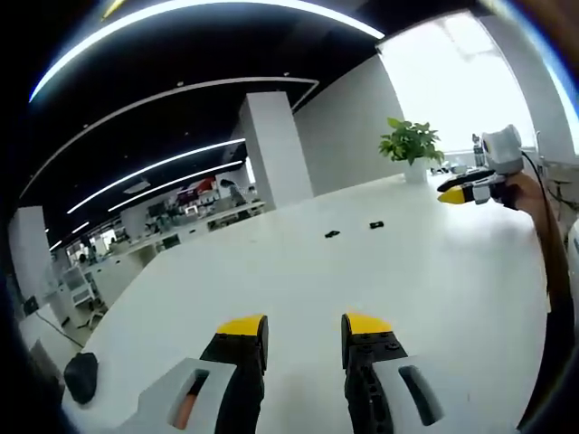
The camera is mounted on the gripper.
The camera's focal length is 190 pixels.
<question>Say how far the counter near <434, 272> is from pixel <289, 154>. Measure in centimetres. Roughly is fine.</question>
<answer>391 centimeters</answer>
<question>Say how far pixel <275, 338> is from pixel <292, 177>. Measure in centimetres. Roughly is fine.</question>
<answer>385 centimeters</answer>
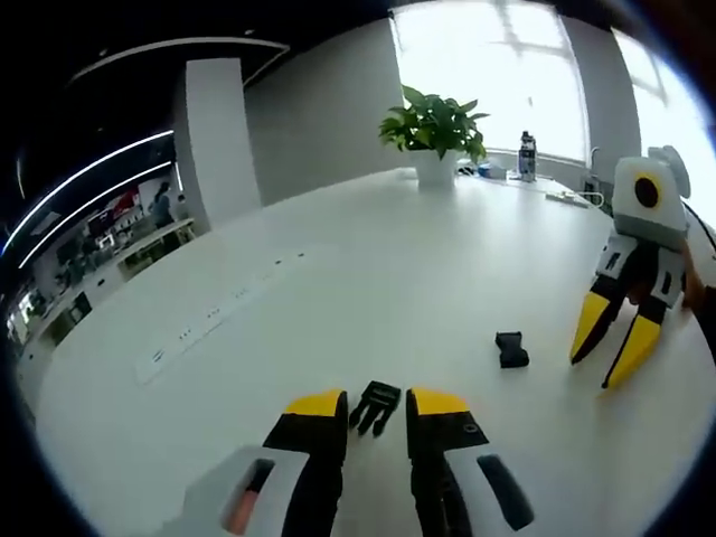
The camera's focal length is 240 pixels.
<question>Say how far the dark bottle near <526, 156> is from the potted plant near <434, 129>. Measure in centimetres. Roughly is fine.</question>
<answer>57 centimeters</answer>
<question>Say how far the white pillar near <216, 140> is from pixel <318, 303>. Measure in centimetres. Roughly is fine.</question>
<answer>355 centimeters</answer>
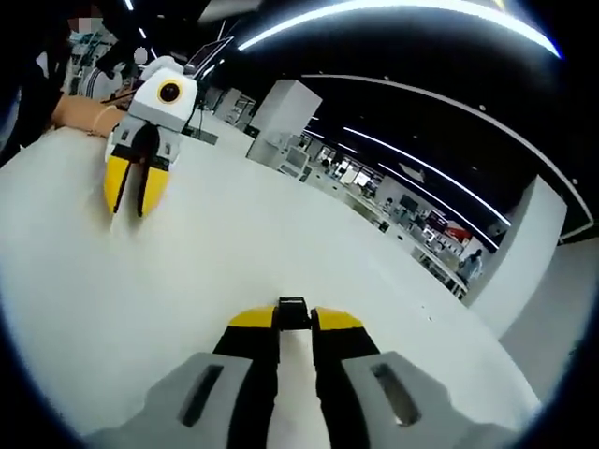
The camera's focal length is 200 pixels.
<question>Say how far pixel <299, 218> is from pixel <377, 164>. Measure in centimetres. Roughly is fine.</question>
<answer>553 centimeters</answer>
<question>Say how far pixel <294, 265> is from the white table near <234, 243>. Measure in centimetres. Roughly is fine.</question>
<answer>7 centimeters</answer>
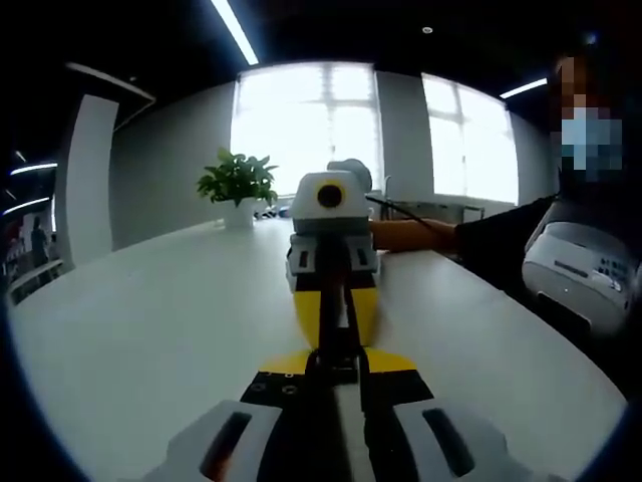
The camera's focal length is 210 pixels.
<question>Say how far pixel <312, 132> is from the potted plant near <238, 186>. Measure in centimetres. Roughly is fine.</question>
<answer>177 centimeters</answer>
<question>Say how far pixel <455, 336> is from pixel <499, 185>. Measure in centimetres. Roughly is fine.</question>
<answer>336 centimeters</answer>
